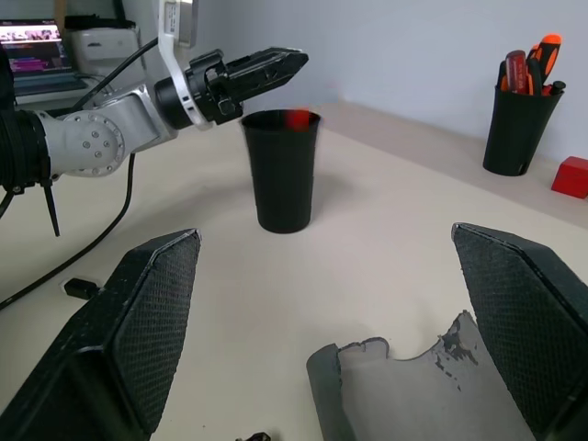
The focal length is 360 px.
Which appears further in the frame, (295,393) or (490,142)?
(490,142)

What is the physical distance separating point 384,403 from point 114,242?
0.993ft

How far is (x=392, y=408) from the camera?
8.55 inches

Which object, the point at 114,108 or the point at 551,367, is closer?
the point at 551,367

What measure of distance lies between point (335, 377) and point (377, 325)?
8.5 cm

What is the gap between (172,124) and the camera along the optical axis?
0.350m

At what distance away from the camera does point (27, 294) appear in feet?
1.025

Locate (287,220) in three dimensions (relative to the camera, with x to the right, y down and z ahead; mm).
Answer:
(-3, 0, 384)

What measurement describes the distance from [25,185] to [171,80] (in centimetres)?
15.4

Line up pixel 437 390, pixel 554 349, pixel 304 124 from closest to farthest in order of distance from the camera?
pixel 554 349 < pixel 437 390 < pixel 304 124

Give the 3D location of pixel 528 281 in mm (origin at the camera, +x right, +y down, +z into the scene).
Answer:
(47, 12, 70)

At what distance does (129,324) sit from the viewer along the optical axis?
2.41 inches

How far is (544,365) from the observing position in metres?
0.065

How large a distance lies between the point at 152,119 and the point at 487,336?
33.1cm

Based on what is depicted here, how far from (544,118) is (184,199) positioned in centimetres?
48.7

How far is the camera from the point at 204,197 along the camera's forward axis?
1.514 feet

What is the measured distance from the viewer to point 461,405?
0.213 meters

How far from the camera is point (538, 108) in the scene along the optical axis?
467 millimetres

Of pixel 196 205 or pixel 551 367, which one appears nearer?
pixel 551 367

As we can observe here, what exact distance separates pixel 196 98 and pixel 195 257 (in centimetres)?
26.6

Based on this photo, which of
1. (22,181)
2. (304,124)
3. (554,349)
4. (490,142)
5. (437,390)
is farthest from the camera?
(490,142)

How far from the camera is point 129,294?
6.4 centimetres

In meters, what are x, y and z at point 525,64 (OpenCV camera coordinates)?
(0.313, -0.207, 0.472)
